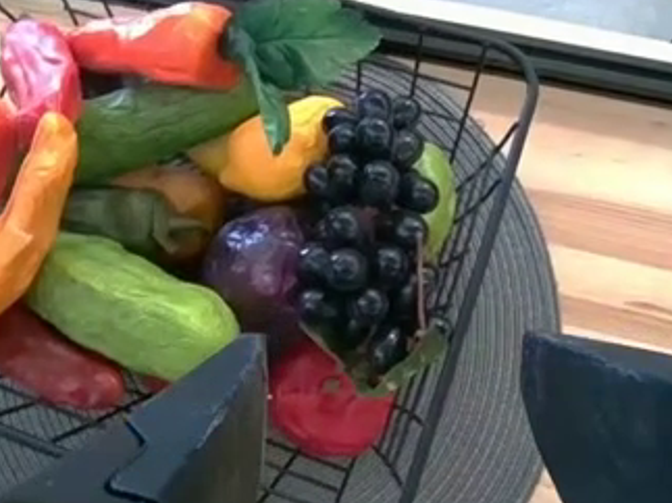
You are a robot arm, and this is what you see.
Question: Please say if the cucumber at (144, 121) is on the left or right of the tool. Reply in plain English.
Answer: To reach the cucumber at (144, 121), the hand has to go left.

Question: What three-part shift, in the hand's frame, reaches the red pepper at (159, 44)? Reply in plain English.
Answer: Using the gripper's own axes, the move from the fingertips to the red pepper at (159, 44) is 93 mm to the left, 34 mm up and 228 mm forward.

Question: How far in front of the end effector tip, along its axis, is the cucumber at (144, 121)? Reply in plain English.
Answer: Along where the gripper points, the separation between its tips and the cucumber at (144, 121) is 241 mm.

